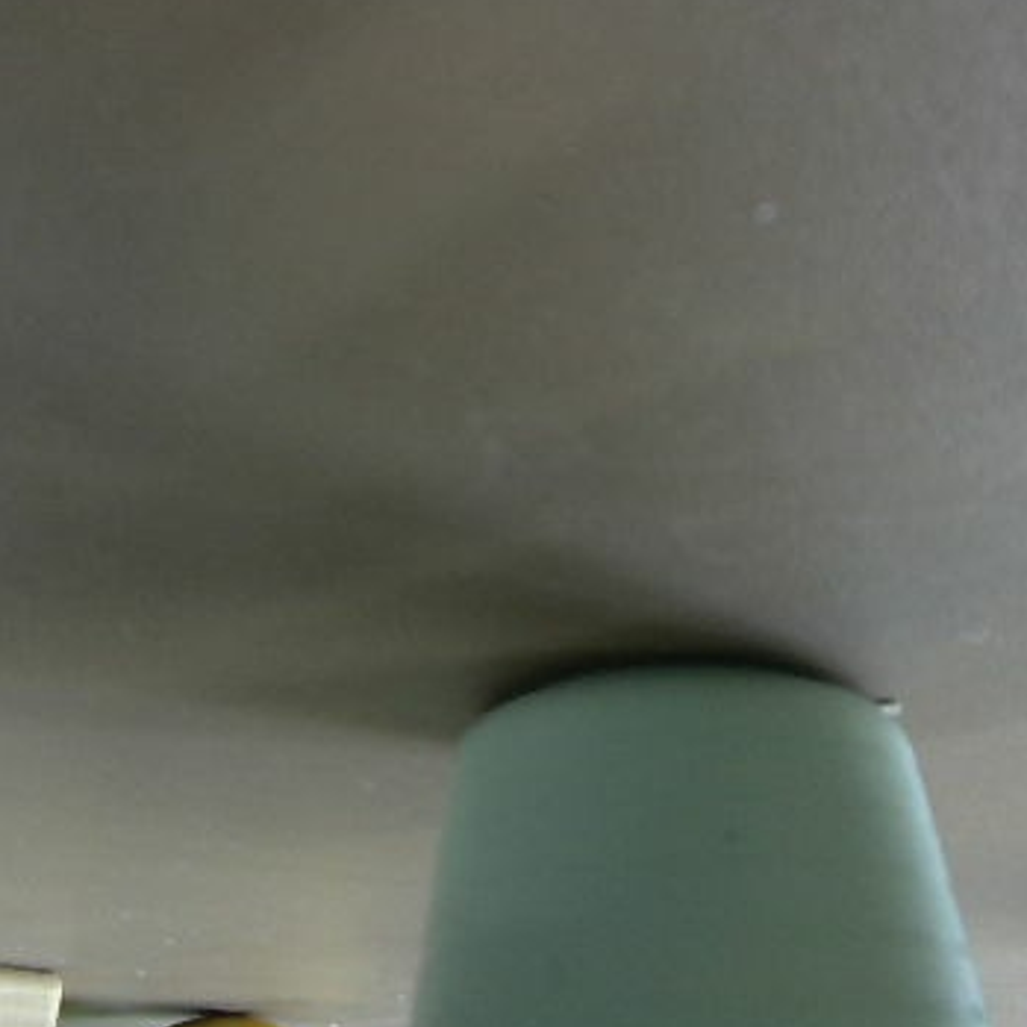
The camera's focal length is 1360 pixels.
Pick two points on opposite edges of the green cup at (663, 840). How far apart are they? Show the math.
Real size ~ 5.6 cm
Opposite edges: (442, 840), (937, 840)
Apparent size = 937 - 442 = 495 px
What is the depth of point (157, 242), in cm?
8.6
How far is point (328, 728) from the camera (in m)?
0.177
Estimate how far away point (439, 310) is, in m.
0.093
